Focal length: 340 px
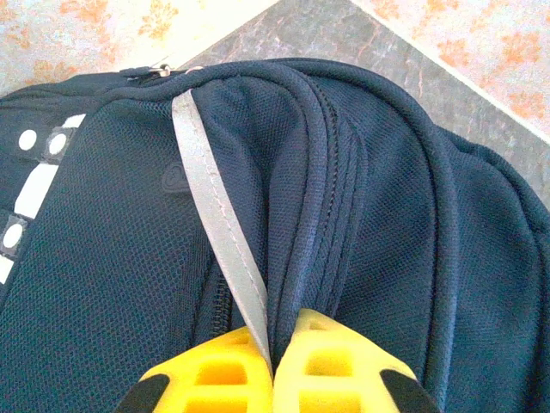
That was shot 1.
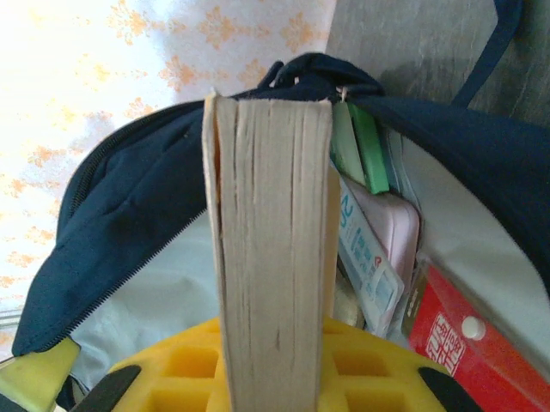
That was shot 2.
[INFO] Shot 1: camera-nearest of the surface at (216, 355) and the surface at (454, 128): The surface at (216, 355).
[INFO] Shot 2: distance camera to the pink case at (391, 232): 282 millimeters.
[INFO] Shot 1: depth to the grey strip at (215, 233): 81 millimeters.
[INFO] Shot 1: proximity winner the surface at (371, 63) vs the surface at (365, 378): The surface at (365, 378).
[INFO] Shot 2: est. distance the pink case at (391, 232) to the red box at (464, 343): 99 millimeters.
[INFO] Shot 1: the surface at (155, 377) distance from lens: 63 millimeters.
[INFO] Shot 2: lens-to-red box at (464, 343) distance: 211 millimeters.
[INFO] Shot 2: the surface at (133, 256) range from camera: 181 millimeters.
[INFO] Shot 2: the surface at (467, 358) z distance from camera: 207 millimeters.
